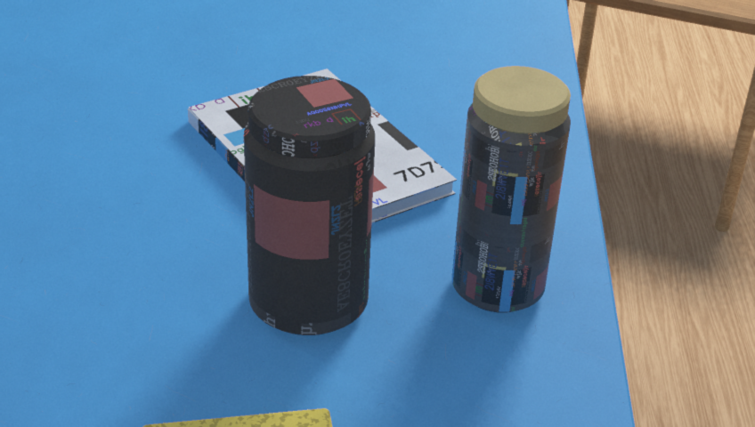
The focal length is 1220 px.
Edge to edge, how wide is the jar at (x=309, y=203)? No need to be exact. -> 0.07 metres
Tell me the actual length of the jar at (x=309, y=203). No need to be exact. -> 0.16 metres
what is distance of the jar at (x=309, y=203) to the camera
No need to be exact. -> 0.69 metres
